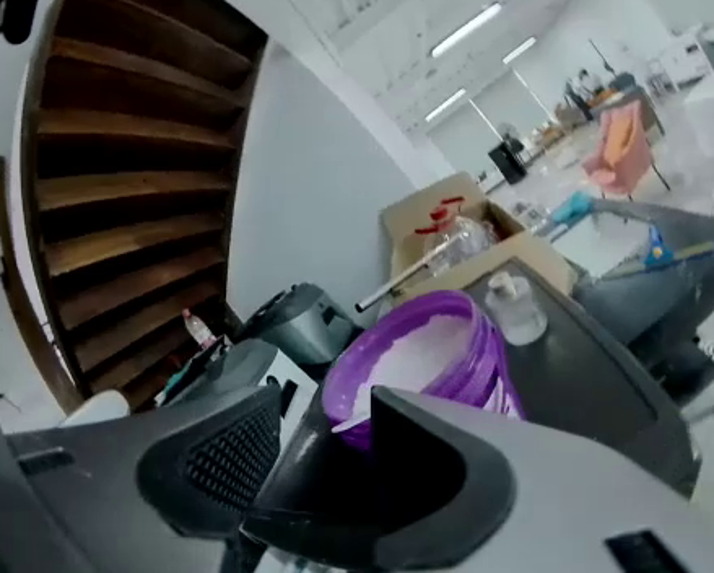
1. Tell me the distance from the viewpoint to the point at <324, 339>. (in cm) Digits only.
124
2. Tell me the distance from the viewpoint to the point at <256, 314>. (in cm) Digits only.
125
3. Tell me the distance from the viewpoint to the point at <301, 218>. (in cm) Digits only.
154
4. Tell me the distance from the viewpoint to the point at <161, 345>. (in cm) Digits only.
138
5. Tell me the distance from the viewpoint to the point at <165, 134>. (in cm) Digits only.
84
